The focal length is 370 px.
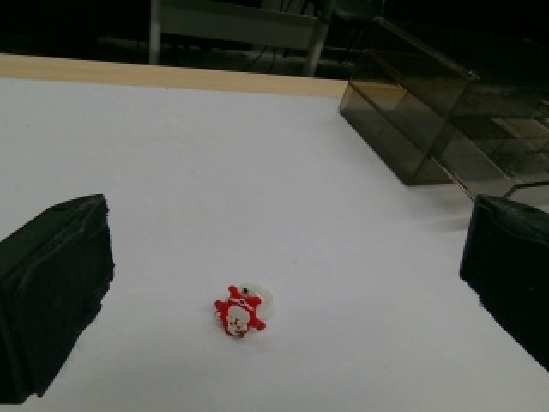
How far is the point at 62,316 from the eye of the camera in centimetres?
6.9

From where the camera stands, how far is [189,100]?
1.212ft

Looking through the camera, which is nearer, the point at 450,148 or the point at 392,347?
the point at 392,347

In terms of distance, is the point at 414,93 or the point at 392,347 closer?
the point at 392,347

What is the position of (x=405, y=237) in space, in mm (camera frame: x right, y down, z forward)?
(101, 24, 290)

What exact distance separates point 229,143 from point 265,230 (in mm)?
106

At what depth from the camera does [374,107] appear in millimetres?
371

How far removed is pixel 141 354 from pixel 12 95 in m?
0.262

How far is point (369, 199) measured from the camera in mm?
316

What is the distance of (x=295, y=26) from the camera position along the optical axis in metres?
1.736

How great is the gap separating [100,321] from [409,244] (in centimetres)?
21.7

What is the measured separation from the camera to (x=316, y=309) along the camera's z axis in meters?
0.221

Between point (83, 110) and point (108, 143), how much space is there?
52 millimetres

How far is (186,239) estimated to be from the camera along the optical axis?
0.237 metres

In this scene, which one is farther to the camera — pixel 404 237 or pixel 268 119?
pixel 268 119

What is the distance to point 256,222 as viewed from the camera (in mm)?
264

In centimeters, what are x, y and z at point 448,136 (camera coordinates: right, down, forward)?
(14.2, -5.7, 30.8)
